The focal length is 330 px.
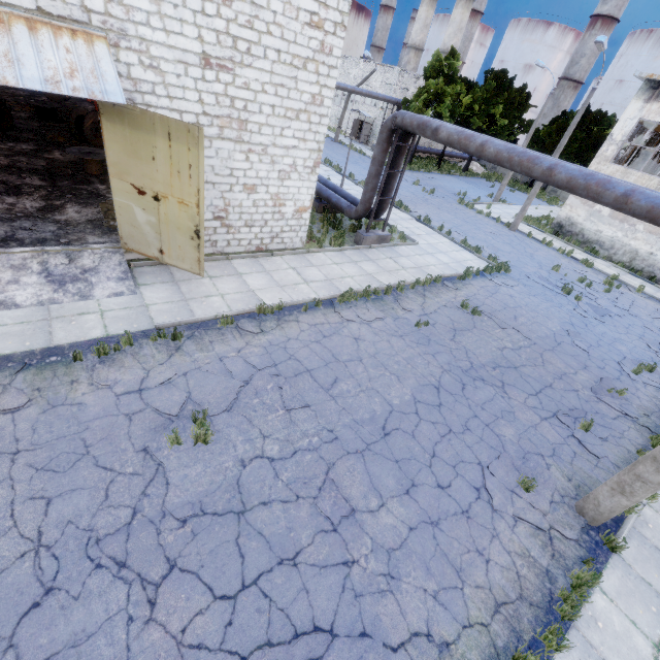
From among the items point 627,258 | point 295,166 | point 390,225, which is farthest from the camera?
point 627,258

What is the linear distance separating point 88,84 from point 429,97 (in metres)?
34.2

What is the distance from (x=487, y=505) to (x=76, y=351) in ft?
29.7

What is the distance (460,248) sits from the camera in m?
18.3

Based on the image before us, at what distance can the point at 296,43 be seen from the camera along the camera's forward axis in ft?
30.1

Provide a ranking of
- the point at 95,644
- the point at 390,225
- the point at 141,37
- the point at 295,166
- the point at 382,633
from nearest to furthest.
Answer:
the point at 95,644 < the point at 382,633 < the point at 141,37 < the point at 295,166 < the point at 390,225

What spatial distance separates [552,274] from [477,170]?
32.8 m

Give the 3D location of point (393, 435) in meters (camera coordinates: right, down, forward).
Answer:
(1.40, 2.33, 7.26)

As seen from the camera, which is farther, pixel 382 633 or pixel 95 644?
pixel 382 633

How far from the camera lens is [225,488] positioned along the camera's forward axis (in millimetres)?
5605

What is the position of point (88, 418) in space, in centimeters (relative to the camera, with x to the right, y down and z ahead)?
(-441, 161, 602)

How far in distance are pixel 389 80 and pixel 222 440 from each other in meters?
43.0

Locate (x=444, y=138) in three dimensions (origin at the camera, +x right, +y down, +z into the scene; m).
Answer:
(3.78, -6.30, 10.86)

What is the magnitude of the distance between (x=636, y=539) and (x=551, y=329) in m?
8.09

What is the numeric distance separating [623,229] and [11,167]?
33.3m

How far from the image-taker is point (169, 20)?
7516 mm

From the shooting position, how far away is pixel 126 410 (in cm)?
629

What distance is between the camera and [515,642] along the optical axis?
15.9 feet

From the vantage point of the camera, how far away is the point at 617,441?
8758mm

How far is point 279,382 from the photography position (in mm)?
7676

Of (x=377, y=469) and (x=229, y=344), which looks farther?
(x=229, y=344)

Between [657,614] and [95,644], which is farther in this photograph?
[657,614]

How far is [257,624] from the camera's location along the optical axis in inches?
172
